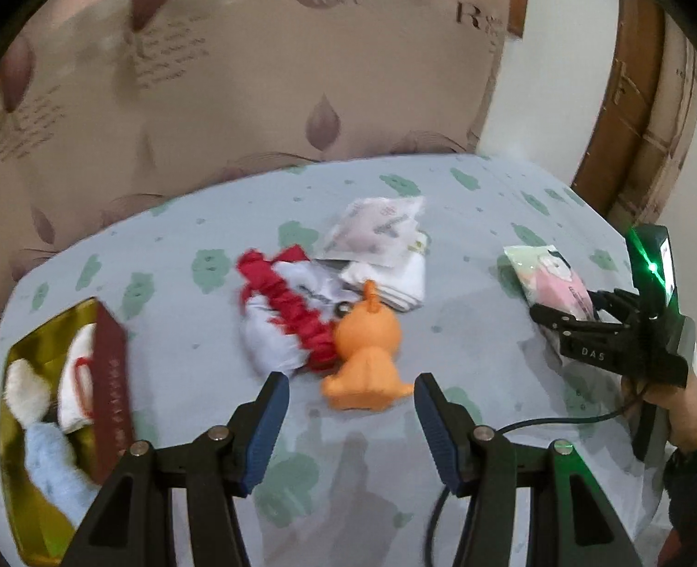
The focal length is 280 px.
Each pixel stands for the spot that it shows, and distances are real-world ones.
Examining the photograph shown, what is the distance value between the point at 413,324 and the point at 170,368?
20.8cm

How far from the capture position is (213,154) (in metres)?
0.341

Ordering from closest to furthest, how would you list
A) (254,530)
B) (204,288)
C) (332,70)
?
1. (254,530)
2. (204,288)
3. (332,70)

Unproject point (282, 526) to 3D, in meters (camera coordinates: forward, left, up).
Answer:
(0.123, 0.041, -0.148)

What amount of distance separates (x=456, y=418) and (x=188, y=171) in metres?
0.428

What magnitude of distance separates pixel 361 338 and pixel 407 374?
0.057 metres

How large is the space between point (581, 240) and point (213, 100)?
57.4cm

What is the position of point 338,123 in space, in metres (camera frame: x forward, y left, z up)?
(0.386, 0.015, 0.245)

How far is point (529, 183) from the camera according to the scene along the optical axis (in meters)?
0.454

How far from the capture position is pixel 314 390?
0.623 feet

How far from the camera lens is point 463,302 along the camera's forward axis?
0.813 ft

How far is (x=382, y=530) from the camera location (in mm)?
124

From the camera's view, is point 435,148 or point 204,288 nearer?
point 204,288

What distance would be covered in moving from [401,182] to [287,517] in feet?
1.355

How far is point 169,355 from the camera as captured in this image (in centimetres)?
20.1

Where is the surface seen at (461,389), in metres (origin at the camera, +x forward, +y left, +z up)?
(0.190, -0.085, -0.079)

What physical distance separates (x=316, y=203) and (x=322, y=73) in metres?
0.192

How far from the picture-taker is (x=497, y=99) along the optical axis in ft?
1.370

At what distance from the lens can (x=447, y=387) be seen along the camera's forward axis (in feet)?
0.630

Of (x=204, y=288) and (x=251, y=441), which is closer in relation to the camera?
(x=251, y=441)

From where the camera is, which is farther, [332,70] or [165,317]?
[332,70]

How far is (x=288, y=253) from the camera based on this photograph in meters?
0.239

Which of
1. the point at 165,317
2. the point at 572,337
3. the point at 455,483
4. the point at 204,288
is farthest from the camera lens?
the point at 204,288
